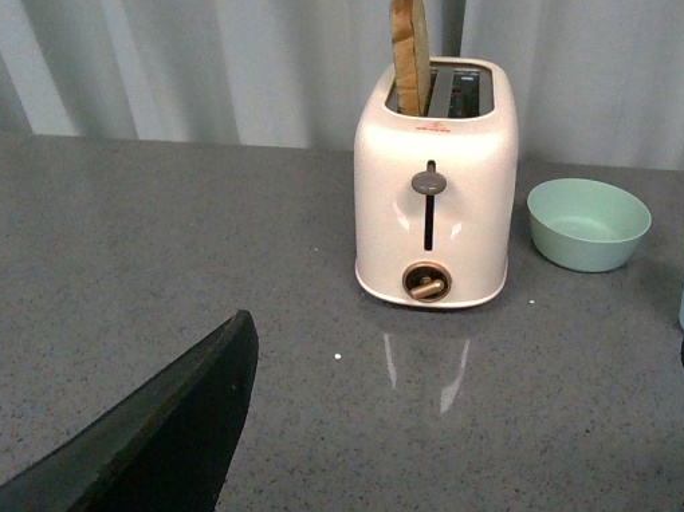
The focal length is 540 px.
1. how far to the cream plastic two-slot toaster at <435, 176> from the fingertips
27.2 centimetres
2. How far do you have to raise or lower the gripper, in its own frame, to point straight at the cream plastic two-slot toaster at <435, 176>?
8.8 centimetres down
